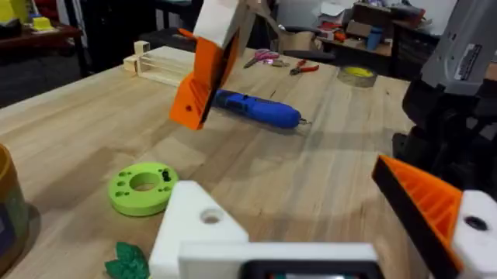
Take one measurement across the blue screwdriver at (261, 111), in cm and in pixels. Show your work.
Physical size ≈ 4.2 cm
Edges: (259, 121), (265, 100)
Apparent size = √((265 - 259)² + (121 - 100)²) = 22 px
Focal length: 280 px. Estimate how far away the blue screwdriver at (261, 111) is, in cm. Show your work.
Depth = focal length · physical size / apparent size = 280 · 4.2 / 22 = 53.5 cm
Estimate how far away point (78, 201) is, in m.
0.360
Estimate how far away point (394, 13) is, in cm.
169.1
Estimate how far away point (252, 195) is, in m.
0.397
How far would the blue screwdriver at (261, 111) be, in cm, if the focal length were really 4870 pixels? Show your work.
Depth = focal length · physical size / apparent size = 4870 · 4.2 / 22 = 929.7 cm
